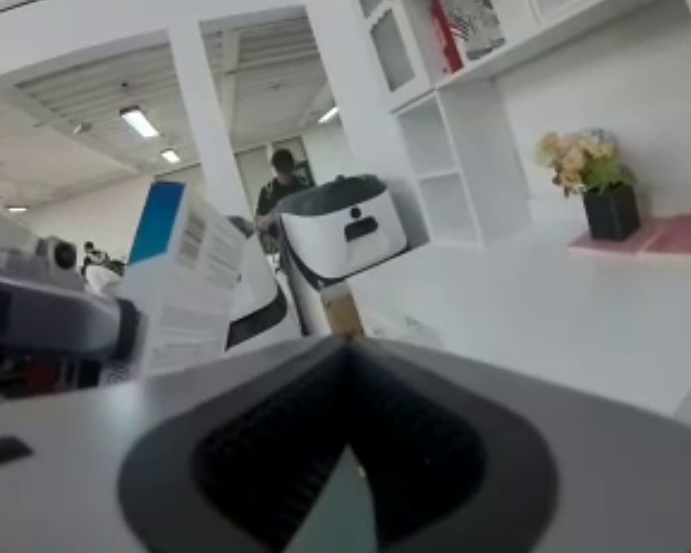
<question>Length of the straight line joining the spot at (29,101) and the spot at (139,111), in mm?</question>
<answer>approximately 1027 mm</answer>
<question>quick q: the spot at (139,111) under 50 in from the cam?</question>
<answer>no</answer>
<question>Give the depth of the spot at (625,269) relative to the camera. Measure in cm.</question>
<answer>approximately 61.5 cm</answer>
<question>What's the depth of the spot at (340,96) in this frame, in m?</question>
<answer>approximately 2.084 m</answer>
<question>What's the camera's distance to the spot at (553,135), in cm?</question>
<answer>approximately 68.7 cm</answer>
